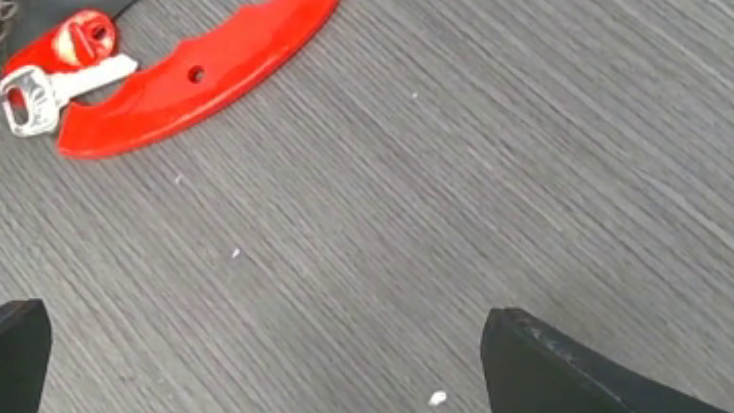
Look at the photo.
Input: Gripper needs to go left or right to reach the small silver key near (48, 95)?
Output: left
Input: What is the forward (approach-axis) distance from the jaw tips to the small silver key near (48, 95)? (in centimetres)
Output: 14.4 centimeters
